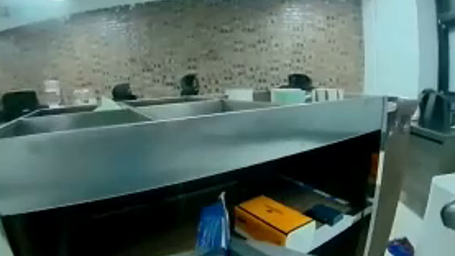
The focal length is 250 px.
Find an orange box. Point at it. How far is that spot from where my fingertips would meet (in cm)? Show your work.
Where the fingertips would meet: pixel (238, 239), depth ≈ 11.0 cm
Orange box: pixel (261, 220), depth ≈ 47.2 cm
Ahead = object depth - fingertip depth = 47.2 - 11.0 = 36.2 cm
Right of the fingertips ≈ 7.2 cm
Down from the fingertips ≈ 13.6 cm
Total distance = sqrt(ahead^2 + right^2 + down^2) = sqrt(36.2^2 + 7.2^2 + 13.6^2) = 39.3 cm
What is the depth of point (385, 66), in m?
3.064
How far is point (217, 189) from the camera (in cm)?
80.8
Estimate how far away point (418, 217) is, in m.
1.680
